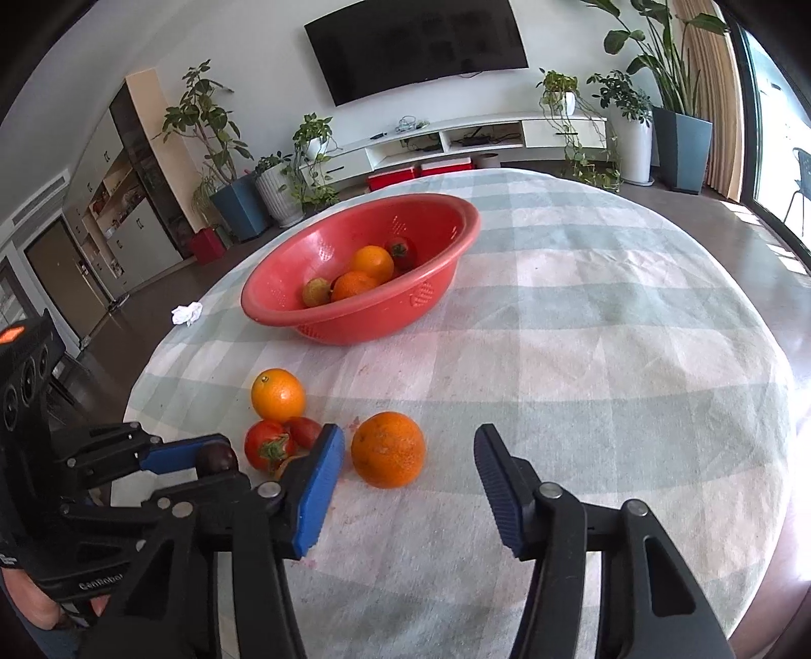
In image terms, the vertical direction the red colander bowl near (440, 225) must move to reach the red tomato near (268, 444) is down.
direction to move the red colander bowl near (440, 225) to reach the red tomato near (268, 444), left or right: left
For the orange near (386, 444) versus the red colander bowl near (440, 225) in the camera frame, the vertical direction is down.
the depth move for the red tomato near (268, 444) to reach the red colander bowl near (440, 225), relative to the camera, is farther
